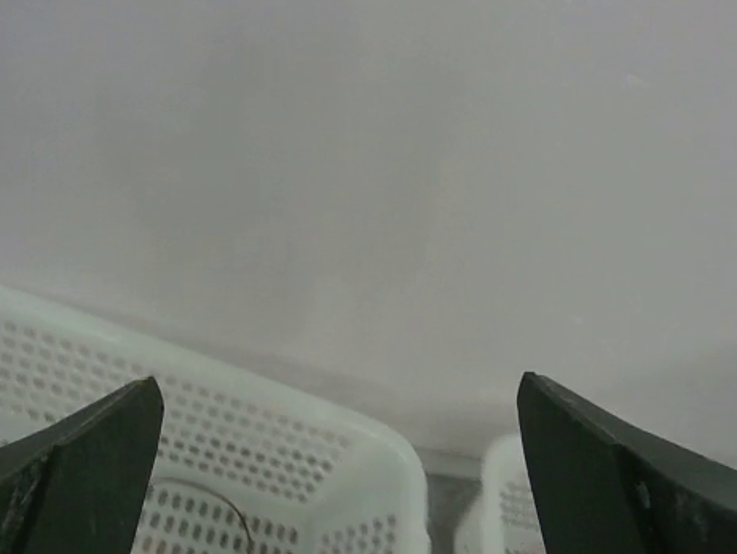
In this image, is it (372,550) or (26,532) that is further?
(372,550)

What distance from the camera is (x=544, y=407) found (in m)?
0.130

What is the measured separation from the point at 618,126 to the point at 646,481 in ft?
0.754

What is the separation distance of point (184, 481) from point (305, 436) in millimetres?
92

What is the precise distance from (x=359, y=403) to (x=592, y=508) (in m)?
0.385

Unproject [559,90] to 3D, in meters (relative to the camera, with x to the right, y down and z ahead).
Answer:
(0.079, -0.077, 0.267)

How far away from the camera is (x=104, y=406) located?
0.389 ft

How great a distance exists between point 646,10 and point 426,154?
0.332 feet

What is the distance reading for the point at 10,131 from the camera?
0.887ft

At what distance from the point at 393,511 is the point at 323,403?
3.13 inches

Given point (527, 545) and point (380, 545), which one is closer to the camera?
point (380, 545)

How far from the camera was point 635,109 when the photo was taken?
10.88 inches

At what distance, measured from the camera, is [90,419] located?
11.1 centimetres

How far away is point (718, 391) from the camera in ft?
1.616

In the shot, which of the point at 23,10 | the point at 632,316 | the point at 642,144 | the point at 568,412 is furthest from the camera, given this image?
the point at 632,316

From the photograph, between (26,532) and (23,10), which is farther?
(23,10)

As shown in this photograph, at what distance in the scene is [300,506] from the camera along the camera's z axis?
17.05 inches

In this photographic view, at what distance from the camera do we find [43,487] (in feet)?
0.290

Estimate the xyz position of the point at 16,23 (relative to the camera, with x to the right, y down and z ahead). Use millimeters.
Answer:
(-131, -94, 232)

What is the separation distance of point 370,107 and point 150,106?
9.3 centimetres

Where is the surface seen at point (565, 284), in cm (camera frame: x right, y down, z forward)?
(11.6, 0.5, 37.4)

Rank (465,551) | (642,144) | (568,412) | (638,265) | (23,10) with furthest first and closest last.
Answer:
(465,551) > (638,265) > (642,144) > (23,10) > (568,412)

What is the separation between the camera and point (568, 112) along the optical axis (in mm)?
276
